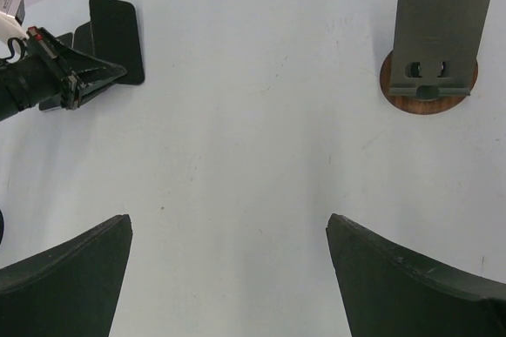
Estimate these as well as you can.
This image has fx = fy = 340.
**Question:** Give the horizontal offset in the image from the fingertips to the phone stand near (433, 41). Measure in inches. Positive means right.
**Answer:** 7.1

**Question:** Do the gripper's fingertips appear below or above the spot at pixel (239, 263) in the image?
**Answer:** Above.

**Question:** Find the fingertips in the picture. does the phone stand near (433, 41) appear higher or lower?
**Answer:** Higher.

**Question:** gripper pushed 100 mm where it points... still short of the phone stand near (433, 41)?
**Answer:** Yep.

